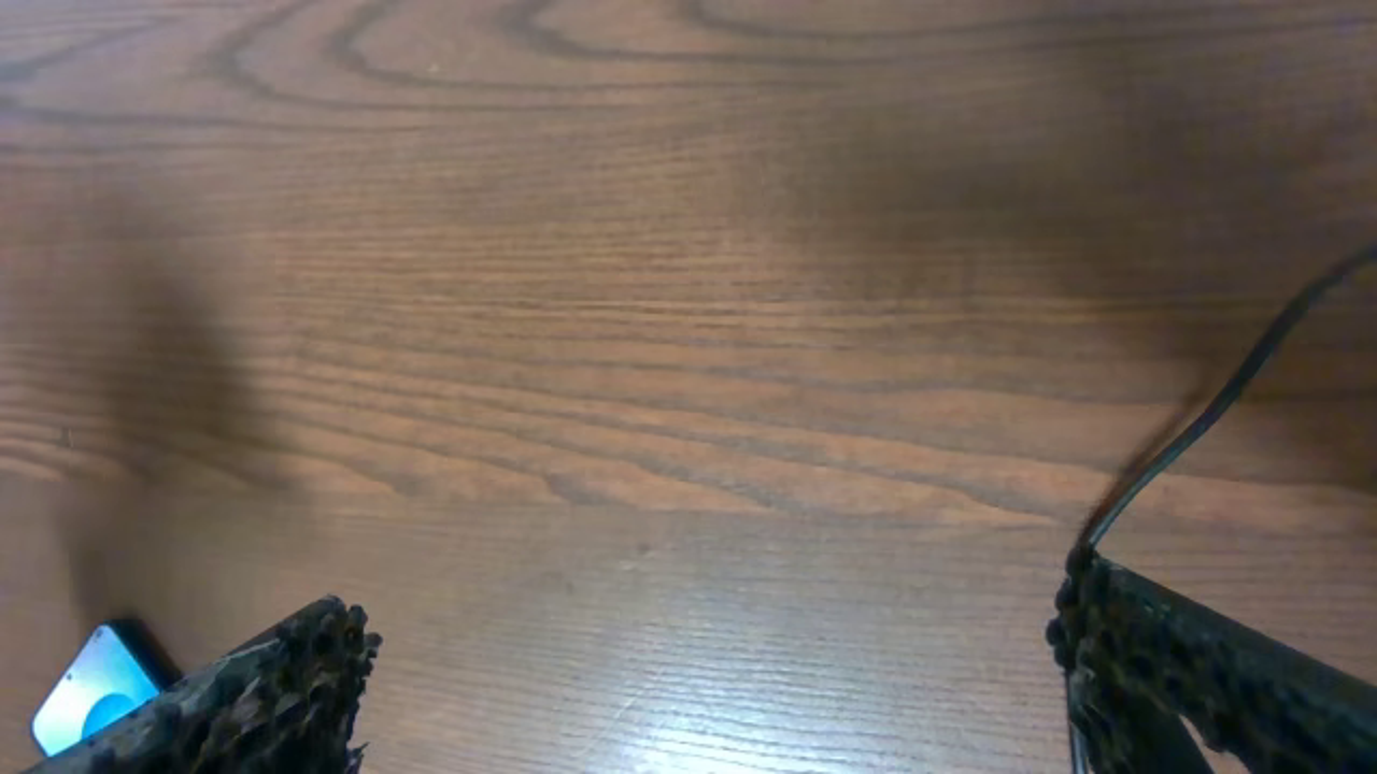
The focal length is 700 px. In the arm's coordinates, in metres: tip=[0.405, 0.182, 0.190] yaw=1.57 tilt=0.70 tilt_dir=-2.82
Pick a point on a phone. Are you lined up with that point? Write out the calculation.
Phone: at (121, 674)
Where the gripper would land if lowered vertically: (809, 578)
Gap right in the image ~ -0.342 m
Gap up in the image ~ -0.055 m
Image right, in the arm's axes = (cos(yaw), sin(yaw)) = (cos(1.57), sin(1.57)) = (0.001, 1.000)
Image up, in the arm's axes = (-sin(yaw), cos(yaw)) = (-1.000, 0.001)
Move = gap right * image right + gap up * image up = -0.342 * (0.001, 1.000) + (-0.055) * (-1.000, 0.001) = (0.055, -0.342) m
New position = tip + move = (0.405, 0.182) + (0.055, -0.342) = (0.460, -0.160) m
Distance to move = sqrt(0.055**2 + (-0.342)**2) = 0.346 m
Lined up (within 0.02 m)? 0.346 >= 0.02, so no
